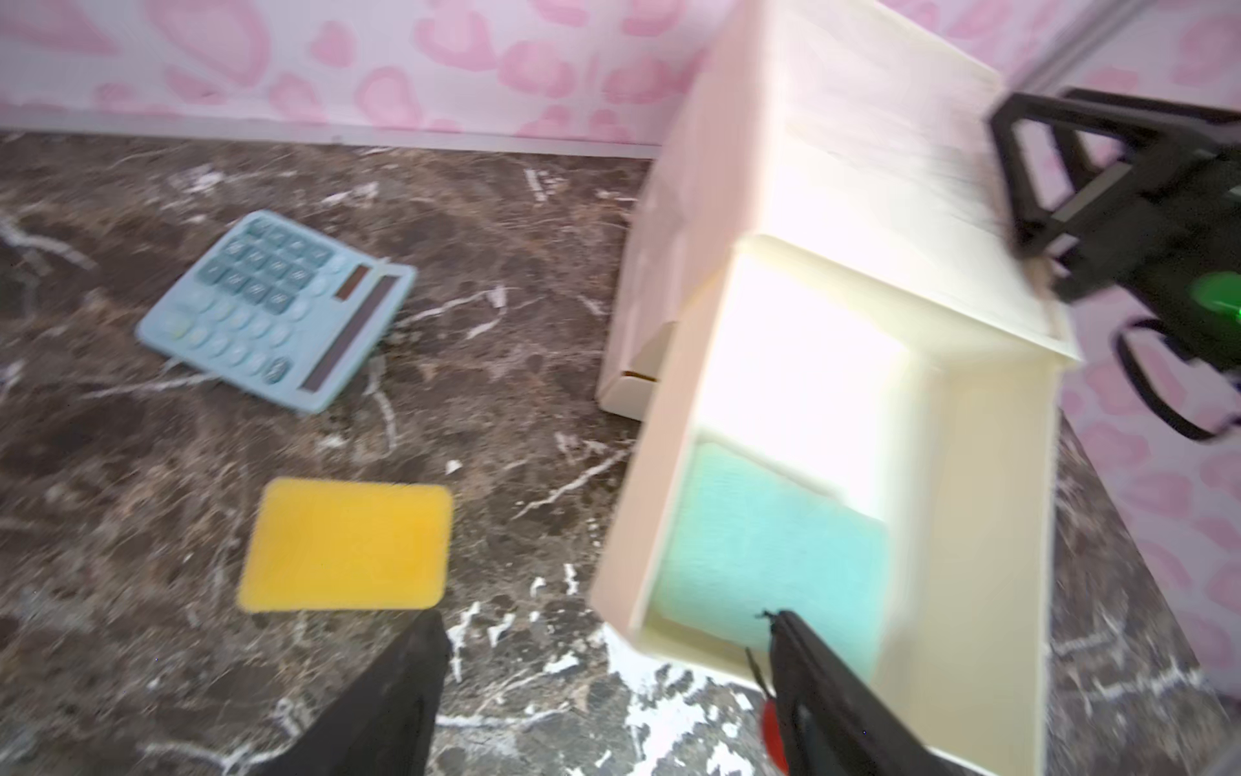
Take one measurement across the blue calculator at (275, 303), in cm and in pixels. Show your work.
Actual size ≈ 12.2 cm
Opposite edges: (239, 385), (308, 229)
Size in pixels = √((308 - 239)² + (385 - 229)²) = 171 px
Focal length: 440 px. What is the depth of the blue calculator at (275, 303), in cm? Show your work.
Distance from the camera = focal length · actual size / size in pixels = 440 · 12.2 / 171 = 31.4 cm
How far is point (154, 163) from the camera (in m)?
0.337
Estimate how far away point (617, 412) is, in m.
0.372
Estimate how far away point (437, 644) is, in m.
0.088
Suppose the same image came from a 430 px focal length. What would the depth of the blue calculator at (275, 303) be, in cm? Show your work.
Distance from the camera = focal length · actual size / size in pixels = 430 · 12.2 / 171 = 30.7 cm
